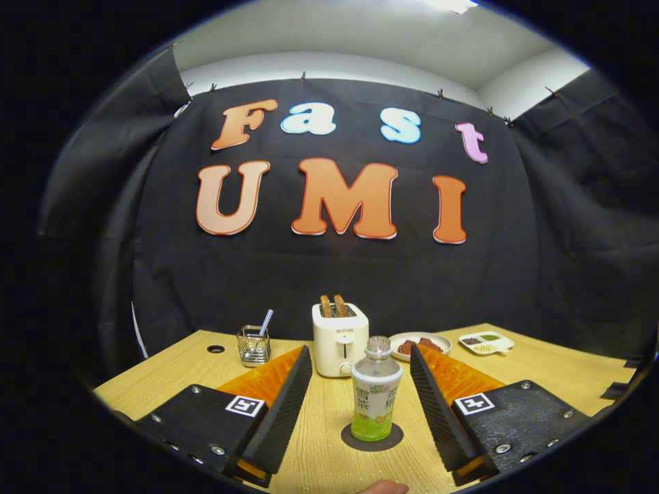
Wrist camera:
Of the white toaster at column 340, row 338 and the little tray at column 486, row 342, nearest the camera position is the white toaster.
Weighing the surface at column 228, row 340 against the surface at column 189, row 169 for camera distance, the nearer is the surface at column 228, row 340.
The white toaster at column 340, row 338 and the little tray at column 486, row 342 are 16.9in apart.
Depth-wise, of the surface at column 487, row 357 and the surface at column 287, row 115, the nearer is the surface at column 487, row 357.
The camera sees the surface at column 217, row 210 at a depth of 26.5in.
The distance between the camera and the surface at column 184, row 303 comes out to 25.4in.
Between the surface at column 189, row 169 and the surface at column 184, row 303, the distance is 22.1in.
